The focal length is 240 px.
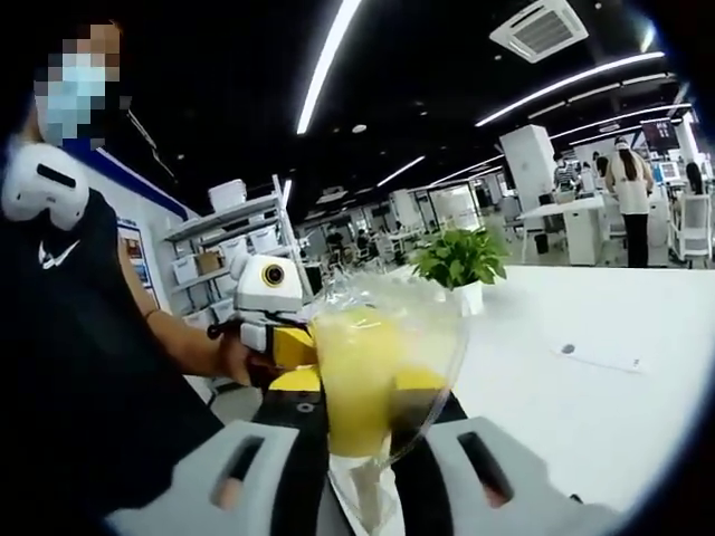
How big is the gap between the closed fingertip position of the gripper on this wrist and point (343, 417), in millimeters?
50

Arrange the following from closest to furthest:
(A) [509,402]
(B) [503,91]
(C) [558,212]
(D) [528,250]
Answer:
(A) [509,402] → (C) [558,212] → (B) [503,91] → (D) [528,250]

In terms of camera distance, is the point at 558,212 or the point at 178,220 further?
the point at 178,220

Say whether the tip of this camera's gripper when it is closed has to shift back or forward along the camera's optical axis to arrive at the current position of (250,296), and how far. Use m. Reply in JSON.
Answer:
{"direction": "forward", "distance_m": 0.101}

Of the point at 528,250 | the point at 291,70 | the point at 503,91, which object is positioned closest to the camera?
the point at 291,70

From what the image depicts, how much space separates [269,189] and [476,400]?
15.529 feet

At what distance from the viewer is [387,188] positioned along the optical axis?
5881 mm

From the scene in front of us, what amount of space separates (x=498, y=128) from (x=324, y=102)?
3.919 m

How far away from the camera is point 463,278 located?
75.0 cm

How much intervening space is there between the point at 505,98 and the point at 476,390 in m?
4.115

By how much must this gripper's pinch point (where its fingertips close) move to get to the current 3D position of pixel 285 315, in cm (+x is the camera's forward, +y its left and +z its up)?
(12.2, 9.3, -0.2)

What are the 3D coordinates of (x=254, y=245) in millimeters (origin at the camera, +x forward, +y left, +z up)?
(2136, 1020, 186)

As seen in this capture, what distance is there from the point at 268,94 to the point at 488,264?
2521mm

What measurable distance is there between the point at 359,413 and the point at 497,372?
54.1 centimetres

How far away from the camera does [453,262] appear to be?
2.314 feet

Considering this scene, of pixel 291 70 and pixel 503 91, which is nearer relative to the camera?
pixel 291 70

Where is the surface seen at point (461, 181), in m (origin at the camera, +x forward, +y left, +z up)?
(5.291, -2.603, 2.092)

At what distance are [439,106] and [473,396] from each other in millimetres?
3751

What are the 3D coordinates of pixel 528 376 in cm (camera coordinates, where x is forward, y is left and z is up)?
(38.2, -38.3, -25.4)

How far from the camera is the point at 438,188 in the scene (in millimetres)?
5513

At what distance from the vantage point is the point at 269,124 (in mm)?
2430

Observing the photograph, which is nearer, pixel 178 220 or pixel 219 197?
pixel 219 197

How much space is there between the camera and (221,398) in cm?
197.8

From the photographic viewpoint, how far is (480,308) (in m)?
0.801

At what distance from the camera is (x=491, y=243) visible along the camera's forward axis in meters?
0.722

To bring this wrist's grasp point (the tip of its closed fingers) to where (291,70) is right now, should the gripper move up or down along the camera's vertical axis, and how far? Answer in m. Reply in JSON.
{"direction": "up", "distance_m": 1.889}

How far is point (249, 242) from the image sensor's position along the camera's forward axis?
2157 millimetres
